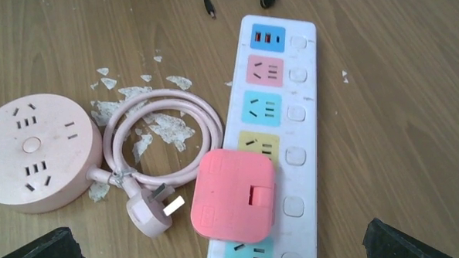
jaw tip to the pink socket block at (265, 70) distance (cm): 21.8
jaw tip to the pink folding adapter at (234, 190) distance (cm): 12.1
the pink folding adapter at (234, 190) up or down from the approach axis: down
